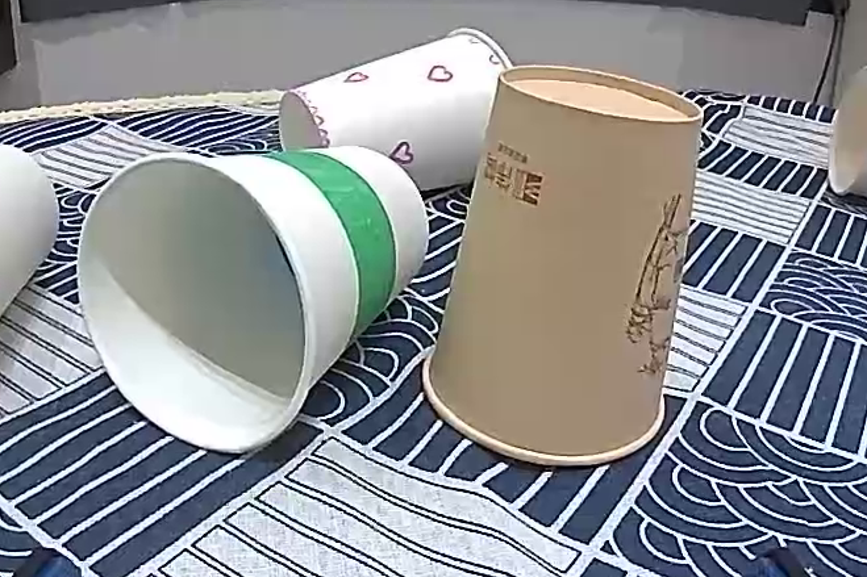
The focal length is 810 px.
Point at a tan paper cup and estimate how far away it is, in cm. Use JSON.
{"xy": [551, 354], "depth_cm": 18.7}
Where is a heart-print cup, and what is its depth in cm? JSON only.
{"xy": [420, 104], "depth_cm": 31.9}
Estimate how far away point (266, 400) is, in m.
0.211
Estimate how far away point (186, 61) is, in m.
1.029
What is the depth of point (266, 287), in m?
0.227
